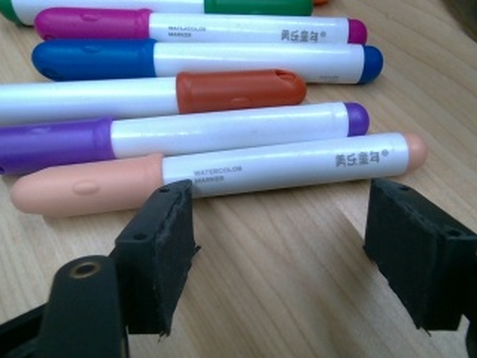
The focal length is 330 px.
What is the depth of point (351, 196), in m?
0.116
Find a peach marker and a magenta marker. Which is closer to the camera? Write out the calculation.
Peach marker: at (213, 175), depth ≈ 10.7 cm
Magenta marker: at (198, 26), depth ≈ 13.2 cm
Comparison: 10.7 < 13.2
Closer: peach marker
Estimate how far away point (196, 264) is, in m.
0.105
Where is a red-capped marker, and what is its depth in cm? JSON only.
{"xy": [122, 94], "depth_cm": 11.8}
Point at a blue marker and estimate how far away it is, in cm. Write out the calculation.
Pixel: (206, 60)
Endpoints: (32, 60), (382, 62)
Size in the image = √((382 - 32)² + (62 - 60)²) = 350 px
Physical size ≈ 13.8 cm
Distance = focal length · physical size / size in the image = 330 · 13.8 / 350 = 13.0 cm
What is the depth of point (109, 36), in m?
0.131
